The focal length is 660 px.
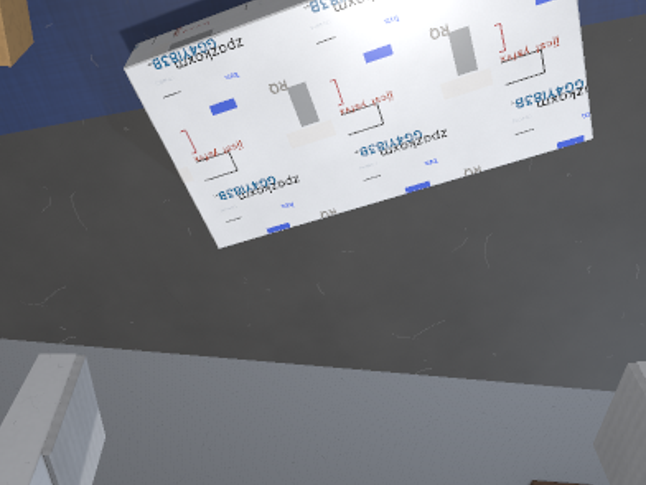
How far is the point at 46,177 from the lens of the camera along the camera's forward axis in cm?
37.6

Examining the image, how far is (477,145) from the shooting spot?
0.33 metres

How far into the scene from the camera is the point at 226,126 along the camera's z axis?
32.1 centimetres

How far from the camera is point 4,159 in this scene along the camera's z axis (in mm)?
368

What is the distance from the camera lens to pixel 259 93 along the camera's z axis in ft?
1.02

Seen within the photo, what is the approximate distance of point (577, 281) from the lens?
441mm

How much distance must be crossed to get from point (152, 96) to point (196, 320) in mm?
187

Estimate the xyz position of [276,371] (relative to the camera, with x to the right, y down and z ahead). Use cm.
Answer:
(-11.9, 32.2, 164.4)

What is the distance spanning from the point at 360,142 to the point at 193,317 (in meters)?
0.19

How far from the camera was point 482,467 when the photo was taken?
1.91 meters

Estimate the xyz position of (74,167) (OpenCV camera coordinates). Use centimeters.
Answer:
(-14.5, -4.4, 37.3)

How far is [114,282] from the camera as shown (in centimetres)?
42.6

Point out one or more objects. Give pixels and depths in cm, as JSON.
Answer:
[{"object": "box", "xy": [376, 76], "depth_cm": 31.0}]
